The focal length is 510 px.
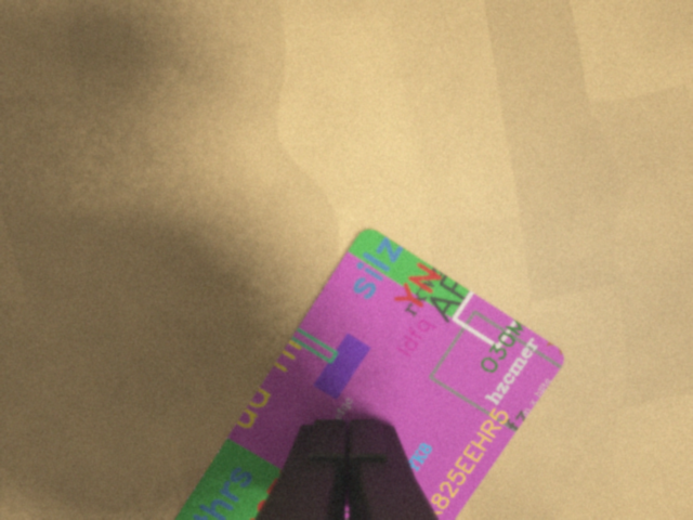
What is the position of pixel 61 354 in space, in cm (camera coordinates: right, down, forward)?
(-6.2, 2.1, 11.1)

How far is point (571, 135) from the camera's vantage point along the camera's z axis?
0.109m

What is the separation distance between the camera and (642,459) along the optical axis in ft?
0.387

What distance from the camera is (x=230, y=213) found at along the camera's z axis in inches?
4.29

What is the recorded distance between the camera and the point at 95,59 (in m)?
0.105

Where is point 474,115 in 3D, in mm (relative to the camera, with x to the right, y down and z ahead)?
(27, -30, 108)

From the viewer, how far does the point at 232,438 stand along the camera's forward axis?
11.4 centimetres

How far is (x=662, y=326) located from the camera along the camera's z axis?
11.4cm

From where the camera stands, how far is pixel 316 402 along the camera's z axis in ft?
0.372

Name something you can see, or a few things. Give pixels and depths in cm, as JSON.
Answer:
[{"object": "card", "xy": [391, 373], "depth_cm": 11.3}]

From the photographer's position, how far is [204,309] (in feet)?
0.365
